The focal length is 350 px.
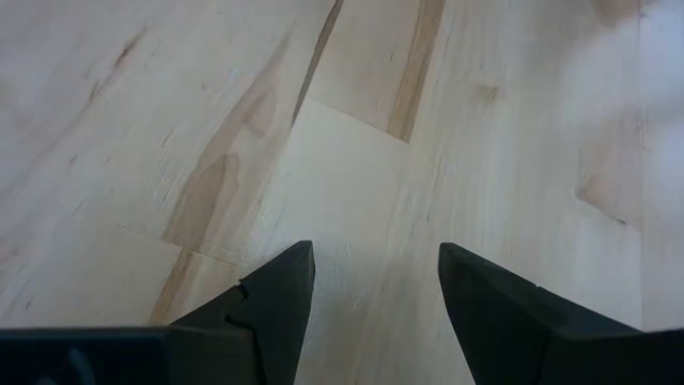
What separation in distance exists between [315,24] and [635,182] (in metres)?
0.185

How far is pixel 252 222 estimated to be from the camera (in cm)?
10.8

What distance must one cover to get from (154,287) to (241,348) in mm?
54

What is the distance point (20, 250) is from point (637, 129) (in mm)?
280

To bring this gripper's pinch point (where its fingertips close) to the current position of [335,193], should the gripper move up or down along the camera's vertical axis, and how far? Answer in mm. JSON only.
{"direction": "up", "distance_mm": 20}

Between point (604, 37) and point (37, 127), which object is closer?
point (37, 127)

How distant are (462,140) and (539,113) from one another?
5.4cm

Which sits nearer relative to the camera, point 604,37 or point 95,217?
point 95,217

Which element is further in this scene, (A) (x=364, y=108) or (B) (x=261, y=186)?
(A) (x=364, y=108)

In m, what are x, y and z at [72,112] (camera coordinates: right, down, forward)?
(-0.078, -0.024, 0.098)

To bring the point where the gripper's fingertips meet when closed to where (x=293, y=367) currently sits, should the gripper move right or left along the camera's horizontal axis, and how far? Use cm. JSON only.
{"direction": "left", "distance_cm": 2.3}

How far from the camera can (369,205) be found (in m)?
0.124

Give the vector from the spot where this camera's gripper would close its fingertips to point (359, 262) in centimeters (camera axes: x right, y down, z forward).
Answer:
(-0.5, 0.3, 0.8)

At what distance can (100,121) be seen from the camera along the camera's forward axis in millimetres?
100

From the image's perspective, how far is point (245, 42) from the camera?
12.3 centimetres

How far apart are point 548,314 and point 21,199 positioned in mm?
125

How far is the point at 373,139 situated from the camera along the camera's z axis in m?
0.132

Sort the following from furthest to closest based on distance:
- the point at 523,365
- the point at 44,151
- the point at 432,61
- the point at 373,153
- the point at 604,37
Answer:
the point at 604,37 > the point at 432,61 > the point at 373,153 > the point at 44,151 > the point at 523,365

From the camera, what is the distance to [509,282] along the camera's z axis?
77mm

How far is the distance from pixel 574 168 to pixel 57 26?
0.701 feet

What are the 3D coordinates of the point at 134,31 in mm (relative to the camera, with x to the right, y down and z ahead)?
(-68, -53, 110)

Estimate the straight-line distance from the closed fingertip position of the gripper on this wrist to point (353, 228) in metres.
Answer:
0.015

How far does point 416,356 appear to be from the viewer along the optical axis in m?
0.116

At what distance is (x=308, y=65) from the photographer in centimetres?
13.0

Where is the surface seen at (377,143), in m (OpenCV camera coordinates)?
(0.013, -0.020, 0.132)

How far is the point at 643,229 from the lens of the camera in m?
0.177

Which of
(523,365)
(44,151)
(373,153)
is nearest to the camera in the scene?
(523,365)
